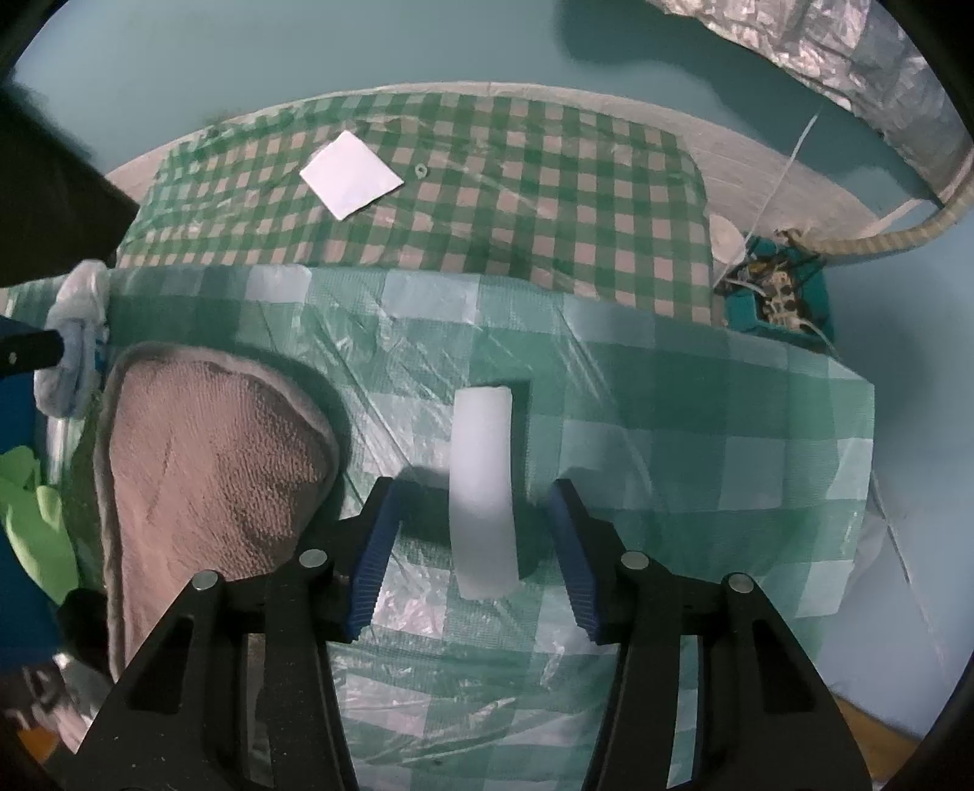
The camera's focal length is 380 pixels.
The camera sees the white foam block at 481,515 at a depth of 11.6 cm.
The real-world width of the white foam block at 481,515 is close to 2.0 cm.
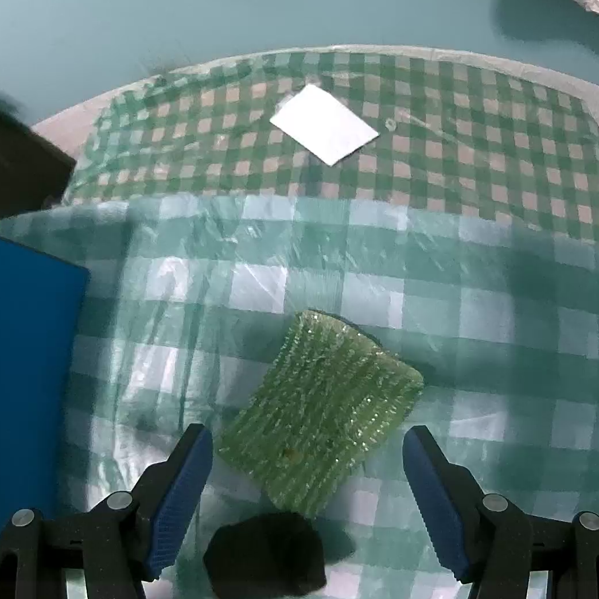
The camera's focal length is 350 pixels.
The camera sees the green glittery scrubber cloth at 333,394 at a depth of 18.9 cm.
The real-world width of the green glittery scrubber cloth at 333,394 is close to 6.9 cm.
